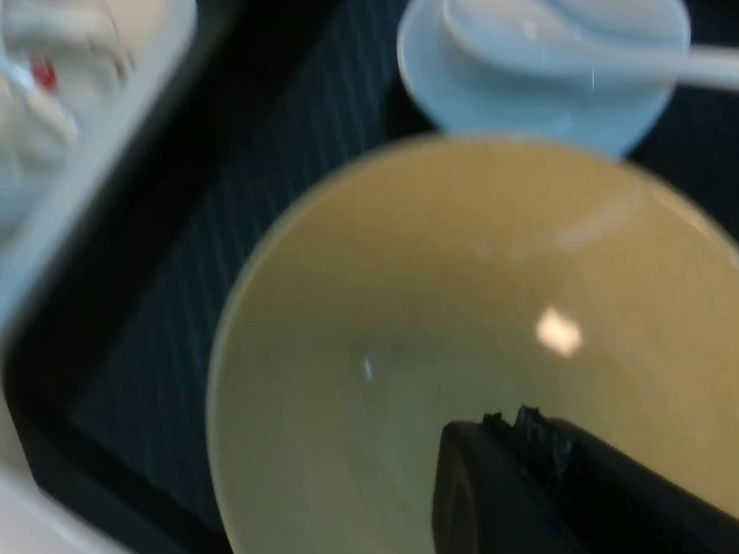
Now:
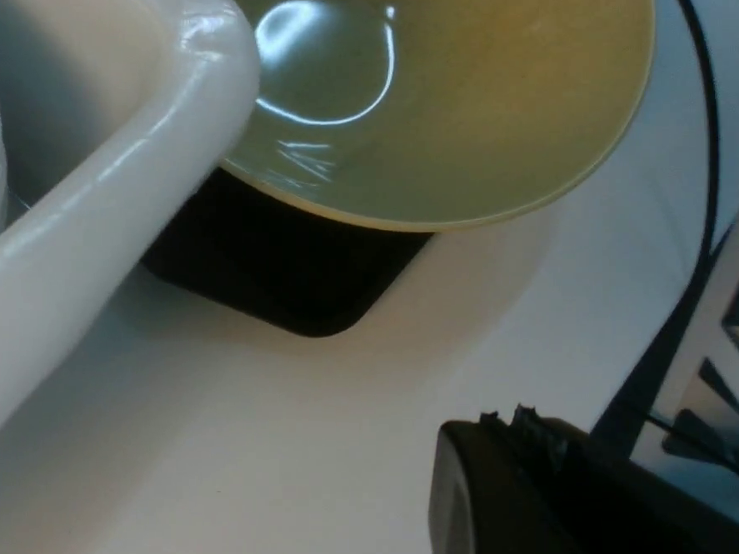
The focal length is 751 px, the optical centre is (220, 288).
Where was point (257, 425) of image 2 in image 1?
out of view
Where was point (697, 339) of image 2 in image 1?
out of view
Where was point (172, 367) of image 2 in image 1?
out of view
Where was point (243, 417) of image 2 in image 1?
out of view
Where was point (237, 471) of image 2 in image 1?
out of view
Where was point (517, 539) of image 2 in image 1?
on the gripper
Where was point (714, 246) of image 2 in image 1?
out of view
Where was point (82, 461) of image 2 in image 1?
out of view
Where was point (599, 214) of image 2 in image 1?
out of view
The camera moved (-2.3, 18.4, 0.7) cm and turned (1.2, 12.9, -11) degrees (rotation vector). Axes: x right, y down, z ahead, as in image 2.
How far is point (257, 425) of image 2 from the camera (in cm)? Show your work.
In image 1: out of view, so can't triangulate
Estimated depth ≈ 30.5 cm
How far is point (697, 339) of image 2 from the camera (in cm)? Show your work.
In image 1: out of view, so can't triangulate
Estimated depth ≈ 34.8 cm
